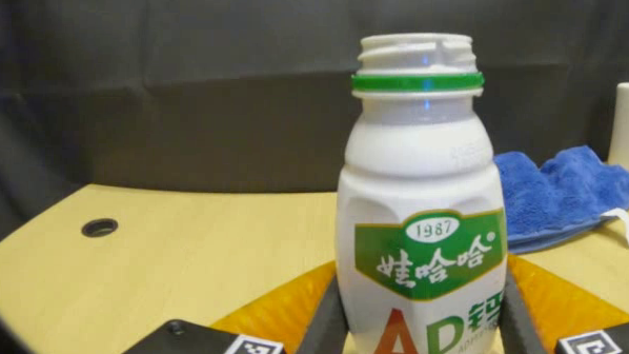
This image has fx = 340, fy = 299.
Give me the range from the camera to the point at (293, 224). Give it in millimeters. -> 395
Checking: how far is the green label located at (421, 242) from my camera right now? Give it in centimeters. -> 8.3
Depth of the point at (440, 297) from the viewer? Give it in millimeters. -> 88
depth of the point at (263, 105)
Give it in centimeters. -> 42.0
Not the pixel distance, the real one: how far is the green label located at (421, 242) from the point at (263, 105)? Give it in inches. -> 14.6
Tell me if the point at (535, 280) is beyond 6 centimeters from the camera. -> Yes
